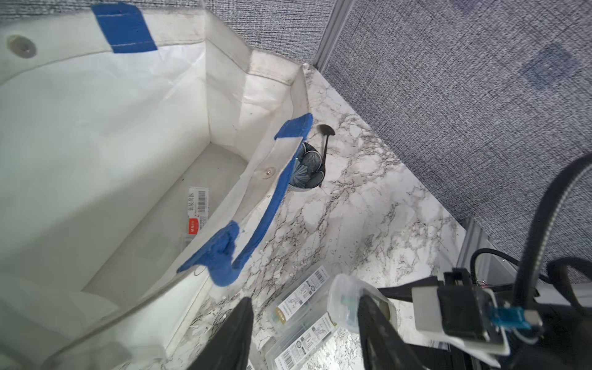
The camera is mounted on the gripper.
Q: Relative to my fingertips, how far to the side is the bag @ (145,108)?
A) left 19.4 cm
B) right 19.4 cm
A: A
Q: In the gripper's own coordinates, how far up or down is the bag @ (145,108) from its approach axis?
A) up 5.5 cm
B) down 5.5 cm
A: A
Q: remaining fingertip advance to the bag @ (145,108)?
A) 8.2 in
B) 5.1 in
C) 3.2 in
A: A
